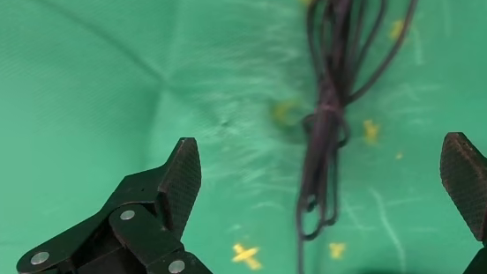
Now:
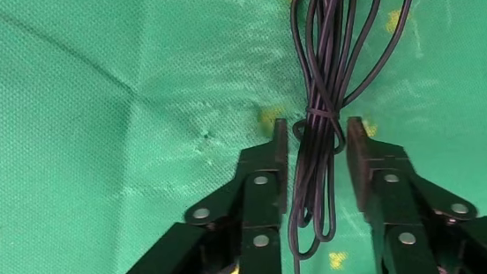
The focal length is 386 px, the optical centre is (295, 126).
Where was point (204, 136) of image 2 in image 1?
[222, 124]
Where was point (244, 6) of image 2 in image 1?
[265, 10]
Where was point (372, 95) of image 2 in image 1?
[375, 96]
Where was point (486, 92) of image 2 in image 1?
[481, 100]
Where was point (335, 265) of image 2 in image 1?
[335, 255]
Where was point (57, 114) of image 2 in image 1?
[96, 96]
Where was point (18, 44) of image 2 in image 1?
[68, 33]
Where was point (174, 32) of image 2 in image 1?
[202, 29]
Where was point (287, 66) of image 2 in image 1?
[300, 65]
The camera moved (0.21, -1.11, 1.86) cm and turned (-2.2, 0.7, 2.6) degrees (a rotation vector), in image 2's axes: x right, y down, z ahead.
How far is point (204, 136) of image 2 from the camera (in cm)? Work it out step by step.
Match in image 1: (222, 124)
Lens distortion: small
With the camera's turn undone = (222, 124) rotated by (2.2, -0.7, -2.6) degrees = (217, 113)
Parallax in y = 113 − 136 = -23 px
Pixels from centre = 113 − 126 = -13 px
Depth = (focal length × move down − pixels from centre × move ahead) ÷ parallax = (386 × (-1.11) − (-13) × 1.86) ÷ (-23) = (-428.46 − (-24.18)) ÷ (-23) = -404.28 ÷ (-23) = 17.6 cm
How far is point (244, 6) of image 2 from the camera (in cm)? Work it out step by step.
Match in image 1: (265, 10)
Lens distortion: small
With the camera's turn undone = (265, 10) rotated by (2.2, -0.7, -2.6) degrees = (254, -5)
Parallax in y = -5 − 6 = -11 px
Pixels from centre = -5 − 126 = -131 px
Depth = (focal length × move down − pixels from centre × move ahead) ÷ parallax = (386 × (-1.11) − (-131) × 1.86) ÷ (-11) = (-428.46 − (-243.66)) ÷ (-11) = -184.8 ÷ (-11) = 16.8 cm
